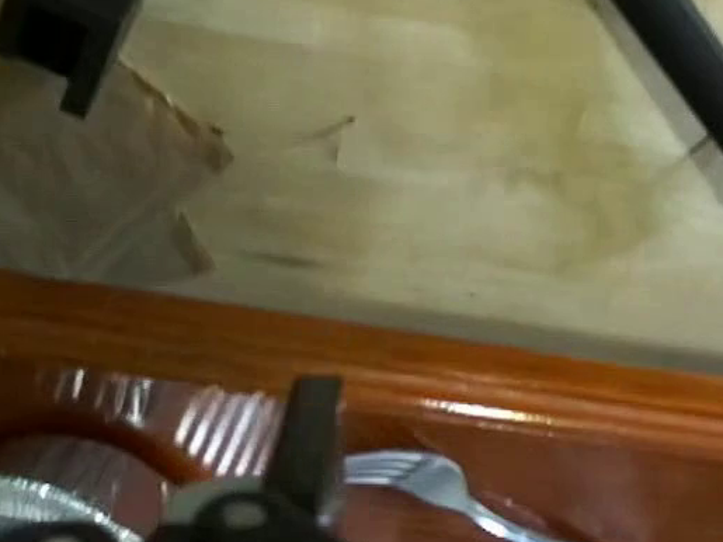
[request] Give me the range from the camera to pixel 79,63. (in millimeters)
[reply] Its depth is about 389 mm.
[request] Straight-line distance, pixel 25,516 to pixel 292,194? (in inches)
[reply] It's about 8.7 in.
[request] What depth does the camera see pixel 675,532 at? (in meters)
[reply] That's 0.470 m.
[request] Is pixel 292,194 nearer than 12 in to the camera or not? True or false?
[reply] False
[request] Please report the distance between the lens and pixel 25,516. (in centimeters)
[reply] Depth: 39.5 cm.
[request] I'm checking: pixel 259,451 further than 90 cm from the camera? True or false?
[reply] False
